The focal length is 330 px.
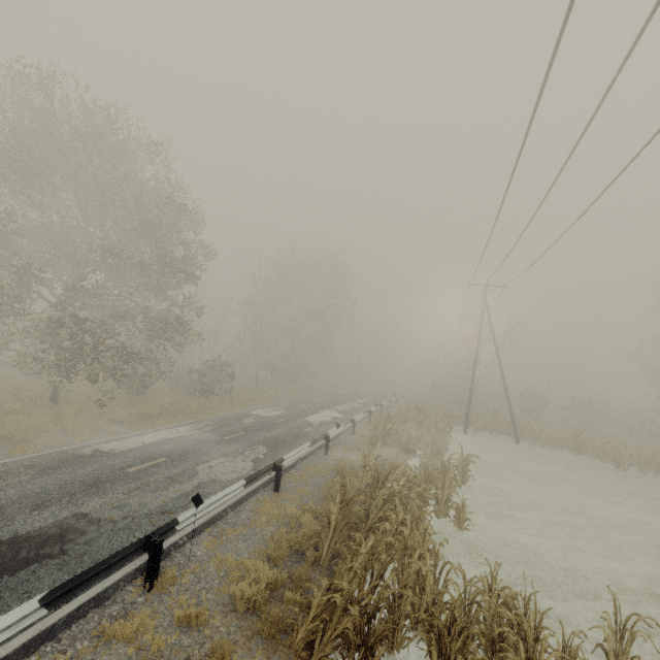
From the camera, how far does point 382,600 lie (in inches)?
215

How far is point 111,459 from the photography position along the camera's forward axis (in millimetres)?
11188

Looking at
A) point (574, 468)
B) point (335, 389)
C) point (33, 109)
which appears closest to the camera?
point (33, 109)

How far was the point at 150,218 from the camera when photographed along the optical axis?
18.7 meters

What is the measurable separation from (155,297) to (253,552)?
18910mm

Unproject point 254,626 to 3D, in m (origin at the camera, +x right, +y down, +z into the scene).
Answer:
(-1.20, 4.71, 5.24)

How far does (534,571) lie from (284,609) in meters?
7.63

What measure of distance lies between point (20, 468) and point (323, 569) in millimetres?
9456

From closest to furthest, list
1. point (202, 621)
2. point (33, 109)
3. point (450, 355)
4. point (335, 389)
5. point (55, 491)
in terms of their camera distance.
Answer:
point (202, 621) → point (55, 491) → point (33, 109) → point (335, 389) → point (450, 355)

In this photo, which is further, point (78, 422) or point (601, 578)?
point (78, 422)

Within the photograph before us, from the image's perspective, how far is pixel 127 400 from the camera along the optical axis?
21.6 metres

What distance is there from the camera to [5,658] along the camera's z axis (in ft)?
14.4

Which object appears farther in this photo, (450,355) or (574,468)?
(450,355)

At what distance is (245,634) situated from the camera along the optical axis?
5.34 m

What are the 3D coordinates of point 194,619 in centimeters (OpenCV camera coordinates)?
(-219, 467, 532)

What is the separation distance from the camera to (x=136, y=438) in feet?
45.5

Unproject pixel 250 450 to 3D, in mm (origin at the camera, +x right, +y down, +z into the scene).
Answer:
(-3402, 5114, 14047)

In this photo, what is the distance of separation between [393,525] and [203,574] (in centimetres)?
416

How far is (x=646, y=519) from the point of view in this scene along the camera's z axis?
1374 cm

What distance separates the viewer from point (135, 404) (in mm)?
20938

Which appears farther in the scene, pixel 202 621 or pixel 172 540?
pixel 172 540
